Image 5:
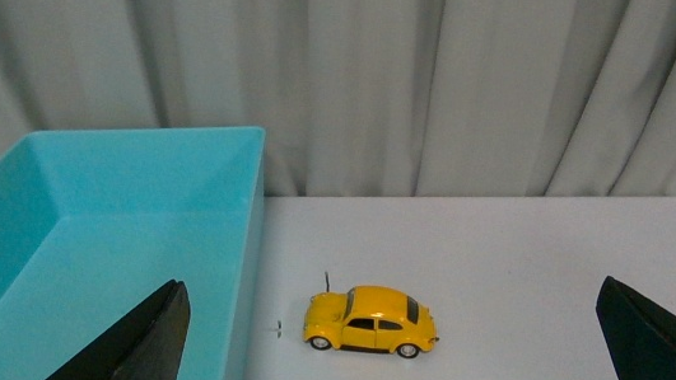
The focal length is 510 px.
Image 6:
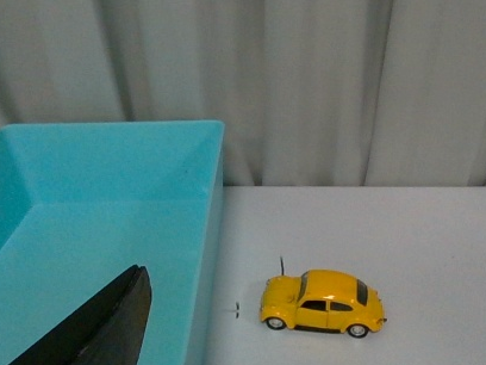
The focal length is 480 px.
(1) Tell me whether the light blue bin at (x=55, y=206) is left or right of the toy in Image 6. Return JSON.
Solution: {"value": "left"}
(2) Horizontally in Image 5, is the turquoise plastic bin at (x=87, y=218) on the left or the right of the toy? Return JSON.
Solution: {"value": "left"}
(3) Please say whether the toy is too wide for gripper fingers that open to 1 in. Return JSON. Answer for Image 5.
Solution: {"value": true}
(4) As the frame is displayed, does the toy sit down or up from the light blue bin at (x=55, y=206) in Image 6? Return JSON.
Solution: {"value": "down"}
